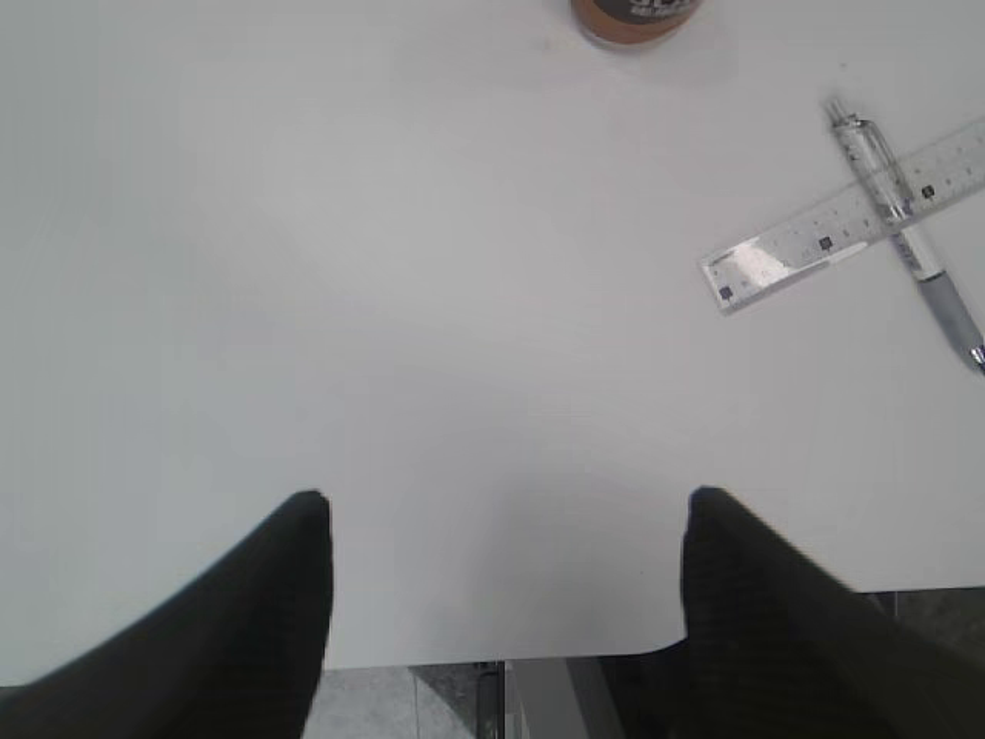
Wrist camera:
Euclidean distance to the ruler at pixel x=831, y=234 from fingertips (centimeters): 29.1
